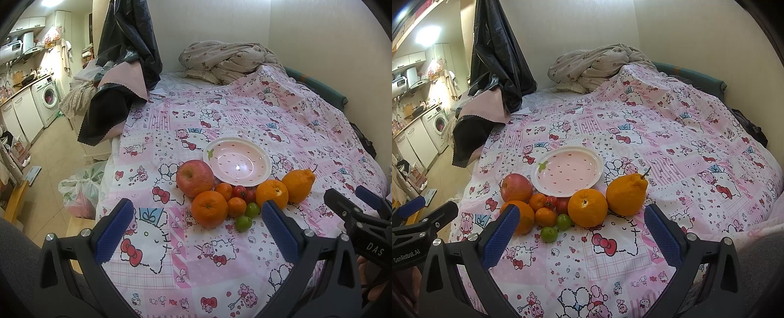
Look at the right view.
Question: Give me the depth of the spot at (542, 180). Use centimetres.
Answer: 40.9

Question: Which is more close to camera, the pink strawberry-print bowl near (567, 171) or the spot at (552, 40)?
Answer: pink strawberry-print bowl near (567, 171)

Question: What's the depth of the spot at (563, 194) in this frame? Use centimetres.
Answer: 34.8

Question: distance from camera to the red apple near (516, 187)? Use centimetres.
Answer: 32.2

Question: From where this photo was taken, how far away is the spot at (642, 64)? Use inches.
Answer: 34.6

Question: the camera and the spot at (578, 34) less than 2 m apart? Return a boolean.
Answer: true

